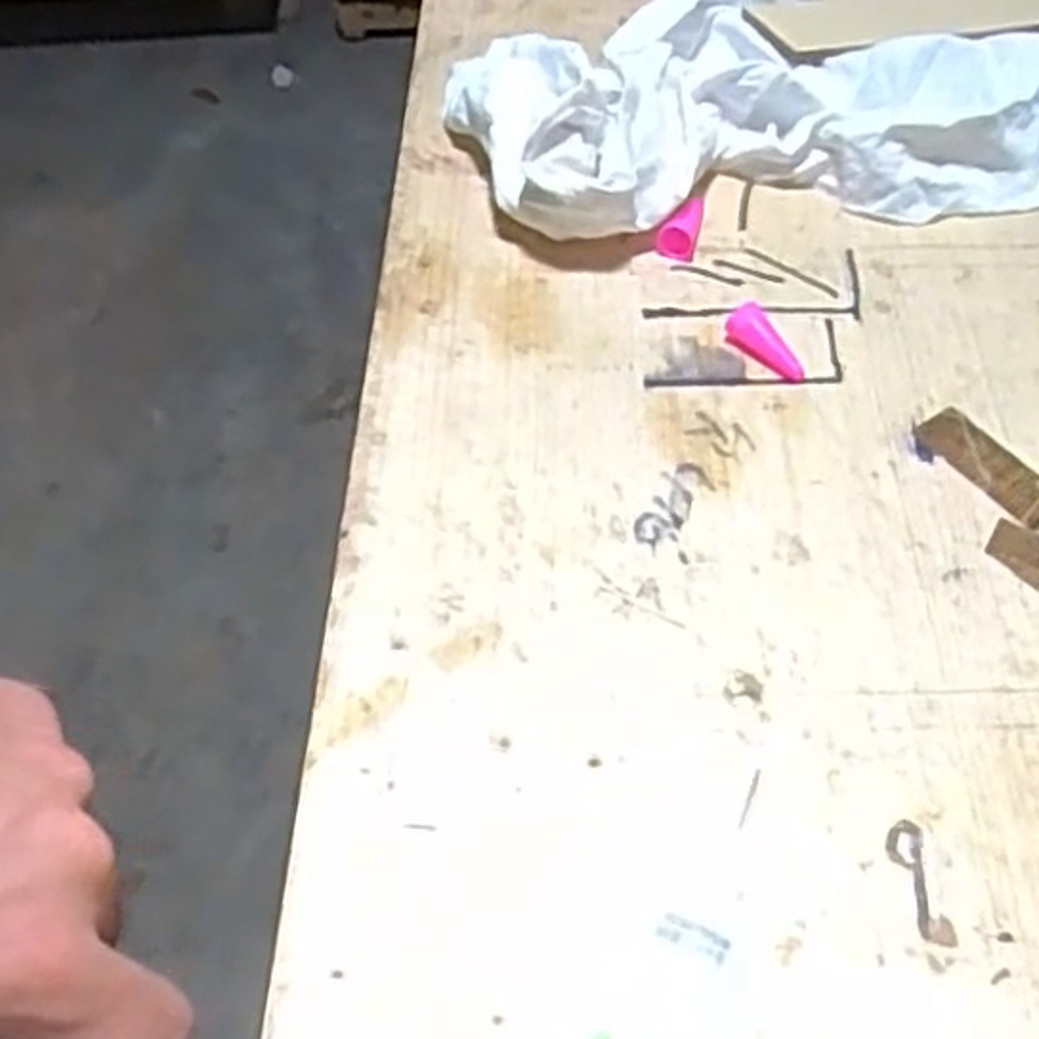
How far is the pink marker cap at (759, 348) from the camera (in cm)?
43.3
